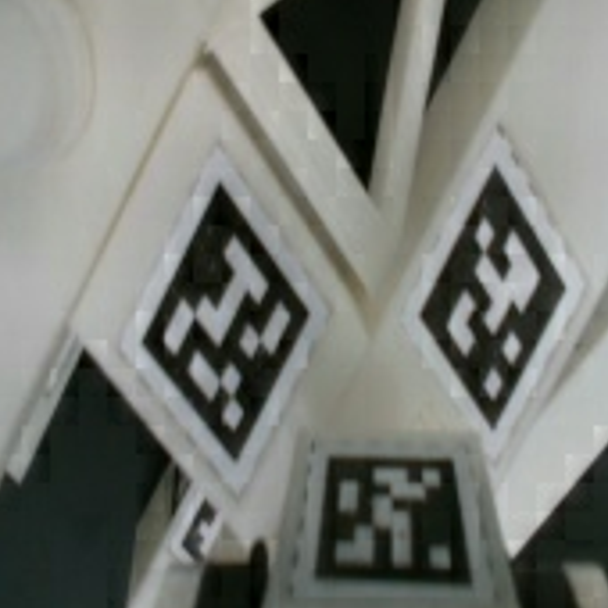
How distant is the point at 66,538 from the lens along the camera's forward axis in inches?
8.10

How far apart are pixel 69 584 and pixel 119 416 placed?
40 mm

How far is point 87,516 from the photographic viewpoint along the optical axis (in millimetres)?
205

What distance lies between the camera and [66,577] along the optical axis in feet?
0.68

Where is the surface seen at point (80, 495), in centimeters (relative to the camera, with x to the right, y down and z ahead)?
(-7.8, 3.8, 20.4)

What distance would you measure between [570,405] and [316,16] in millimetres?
112

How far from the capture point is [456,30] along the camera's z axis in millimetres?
189

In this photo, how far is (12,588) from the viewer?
206 mm

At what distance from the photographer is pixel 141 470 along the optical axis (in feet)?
0.67

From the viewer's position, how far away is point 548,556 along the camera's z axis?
228 mm

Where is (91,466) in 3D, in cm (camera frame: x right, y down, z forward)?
(-7.4, 3.2, 20.3)

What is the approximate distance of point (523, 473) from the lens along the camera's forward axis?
186mm

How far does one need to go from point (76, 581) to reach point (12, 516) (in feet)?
0.08

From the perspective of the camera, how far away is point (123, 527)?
20.7 centimetres

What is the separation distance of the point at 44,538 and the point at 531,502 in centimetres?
16.8

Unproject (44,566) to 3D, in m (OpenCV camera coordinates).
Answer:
(-0.091, 0.052, 0.206)

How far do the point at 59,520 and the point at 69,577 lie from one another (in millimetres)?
13

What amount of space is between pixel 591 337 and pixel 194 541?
0.14 meters
